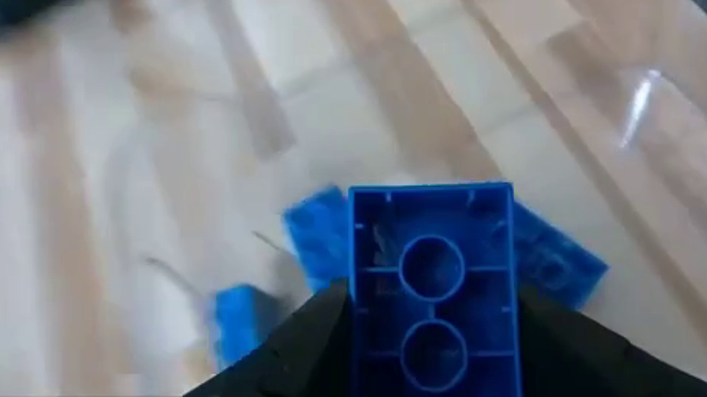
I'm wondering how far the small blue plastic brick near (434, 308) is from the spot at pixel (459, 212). roughly 2.1 cm
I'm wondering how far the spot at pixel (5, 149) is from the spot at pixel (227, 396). roughly 37.9 cm
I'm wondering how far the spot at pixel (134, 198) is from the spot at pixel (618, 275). roughly 27.5 cm
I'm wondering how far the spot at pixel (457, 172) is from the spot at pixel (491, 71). roughly 6.8 cm
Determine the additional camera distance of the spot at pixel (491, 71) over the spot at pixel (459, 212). roughly 18.4 cm
